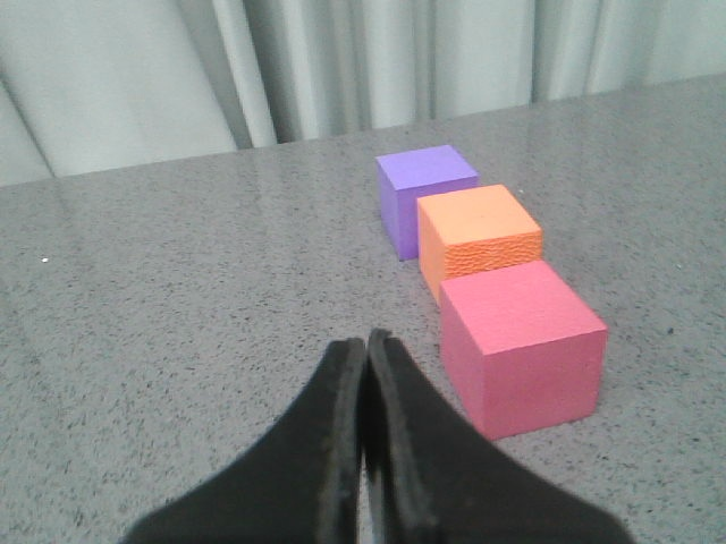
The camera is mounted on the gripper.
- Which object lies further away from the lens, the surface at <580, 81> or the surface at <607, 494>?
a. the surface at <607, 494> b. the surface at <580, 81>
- b. the surface at <580, 81>
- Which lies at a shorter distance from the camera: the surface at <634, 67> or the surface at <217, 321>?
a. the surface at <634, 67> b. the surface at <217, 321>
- b. the surface at <217, 321>
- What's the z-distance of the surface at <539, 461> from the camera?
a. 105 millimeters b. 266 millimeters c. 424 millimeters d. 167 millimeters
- b. 266 millimeters
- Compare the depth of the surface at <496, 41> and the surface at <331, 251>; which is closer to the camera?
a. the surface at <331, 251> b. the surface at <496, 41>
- a. the surface at <331, 251>
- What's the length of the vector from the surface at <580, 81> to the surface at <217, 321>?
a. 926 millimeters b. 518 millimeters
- b. 518 millimeters
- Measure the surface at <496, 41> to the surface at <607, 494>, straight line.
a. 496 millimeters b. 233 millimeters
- a. 496 millimeters
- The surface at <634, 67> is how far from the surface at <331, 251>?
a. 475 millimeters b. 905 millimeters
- a. 475 millimeters
